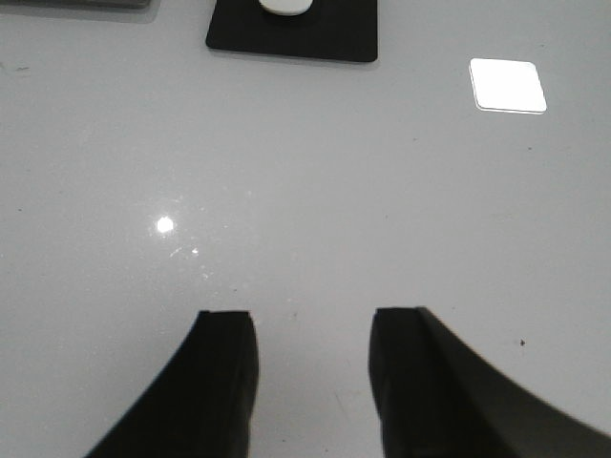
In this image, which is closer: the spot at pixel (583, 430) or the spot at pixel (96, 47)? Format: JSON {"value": "spot at pixel (583, 430)"}
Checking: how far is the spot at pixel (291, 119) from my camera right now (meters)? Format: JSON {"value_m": 0.408}
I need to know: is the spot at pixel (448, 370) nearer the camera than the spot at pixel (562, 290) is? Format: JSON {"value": true}
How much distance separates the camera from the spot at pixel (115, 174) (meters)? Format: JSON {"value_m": 0.368}
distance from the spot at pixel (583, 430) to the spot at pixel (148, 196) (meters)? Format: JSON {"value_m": 0.334}
